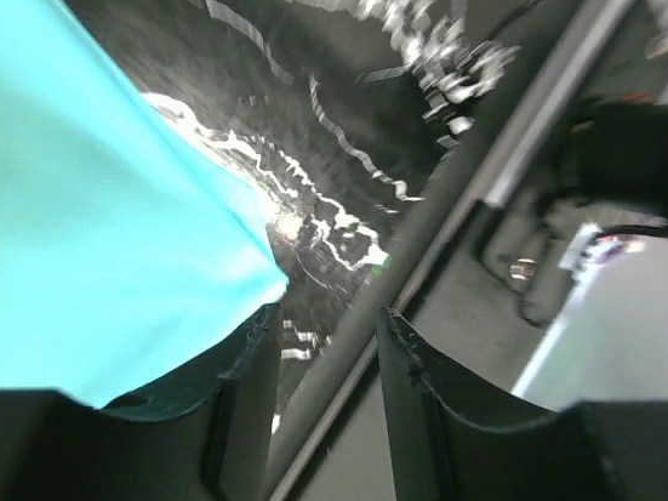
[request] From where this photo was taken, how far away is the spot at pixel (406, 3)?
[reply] The spot at pixel (406, 3) sits about 22.3 cm away.
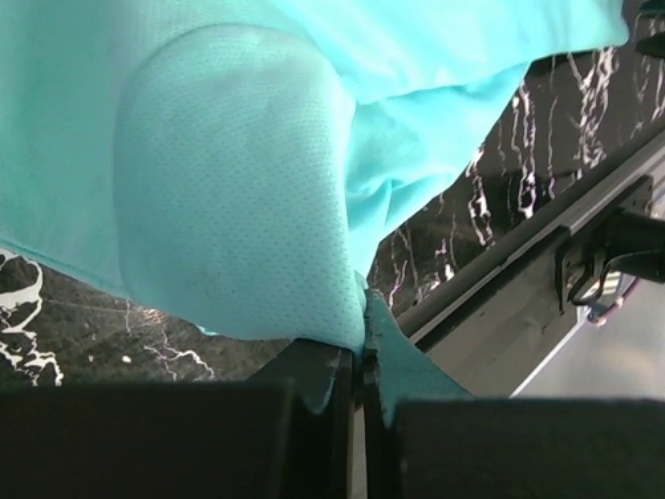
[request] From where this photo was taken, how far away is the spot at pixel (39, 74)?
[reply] The spot at pixel (39, 74) sits about 18.2 cm away.
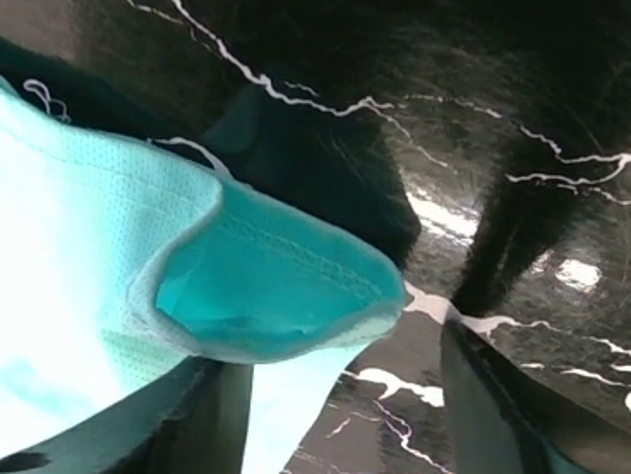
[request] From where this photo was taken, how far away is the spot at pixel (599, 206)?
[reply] The spot at pixel (599, 206) sits about 11.3 cm away.
